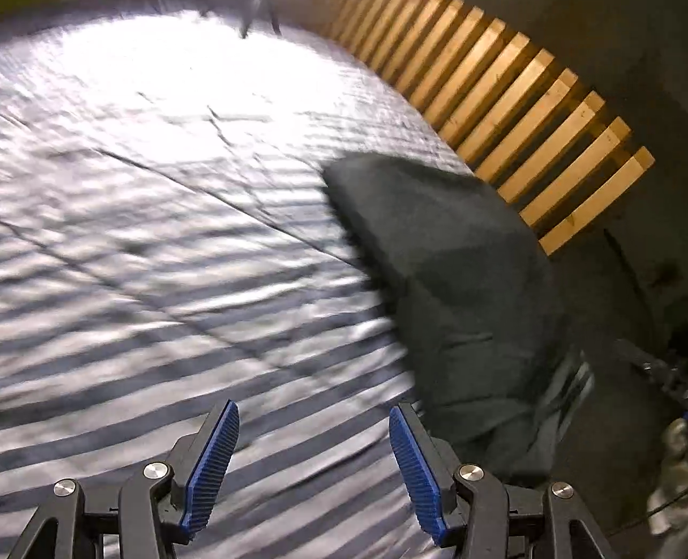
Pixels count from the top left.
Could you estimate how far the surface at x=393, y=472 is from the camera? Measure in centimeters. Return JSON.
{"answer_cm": 17.2}
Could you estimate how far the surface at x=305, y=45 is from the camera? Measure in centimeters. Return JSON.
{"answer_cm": 59.5}
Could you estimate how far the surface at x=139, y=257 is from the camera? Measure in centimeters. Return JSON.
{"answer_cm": 17.6}
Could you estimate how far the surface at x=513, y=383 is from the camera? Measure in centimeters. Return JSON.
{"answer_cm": 23.1}
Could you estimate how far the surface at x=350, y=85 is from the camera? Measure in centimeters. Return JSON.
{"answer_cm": 52.2}
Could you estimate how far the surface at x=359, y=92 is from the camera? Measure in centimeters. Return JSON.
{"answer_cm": 51.4}
